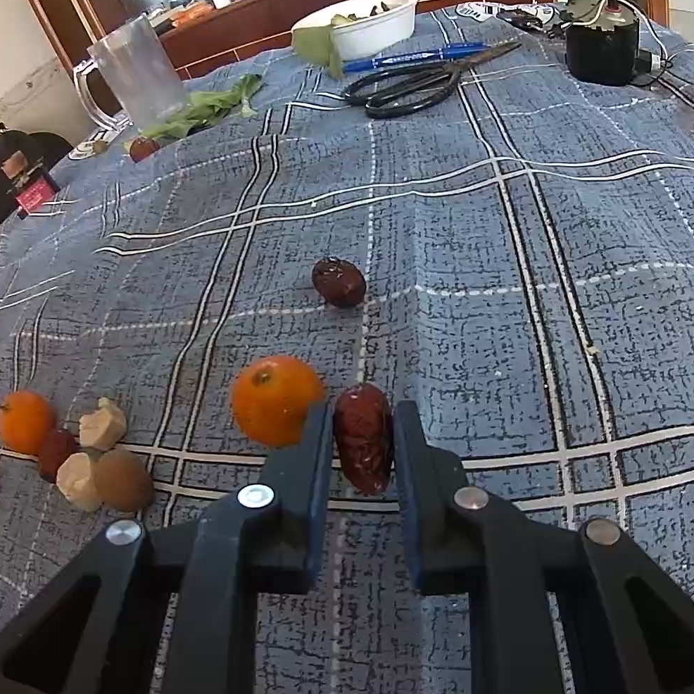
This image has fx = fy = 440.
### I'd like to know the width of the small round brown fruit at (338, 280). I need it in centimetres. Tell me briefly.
2.3 cm, roughly.

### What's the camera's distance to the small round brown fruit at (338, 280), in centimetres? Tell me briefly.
Depth: 17.3 cm.

